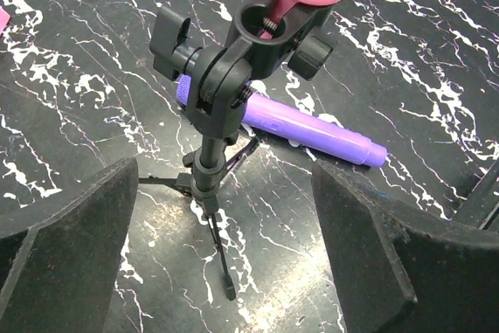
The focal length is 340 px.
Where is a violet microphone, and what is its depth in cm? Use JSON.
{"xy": [266, 114], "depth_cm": 35.8}
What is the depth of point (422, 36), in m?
0.458
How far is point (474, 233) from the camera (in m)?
0.072
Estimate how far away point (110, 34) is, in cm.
41.4
